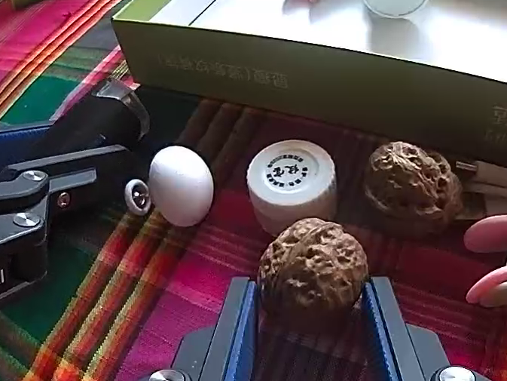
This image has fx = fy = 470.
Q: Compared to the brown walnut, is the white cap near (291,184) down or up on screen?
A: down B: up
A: B
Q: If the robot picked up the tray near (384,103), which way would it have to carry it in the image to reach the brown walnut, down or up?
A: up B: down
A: B
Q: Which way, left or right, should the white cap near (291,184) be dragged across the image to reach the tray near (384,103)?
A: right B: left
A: A
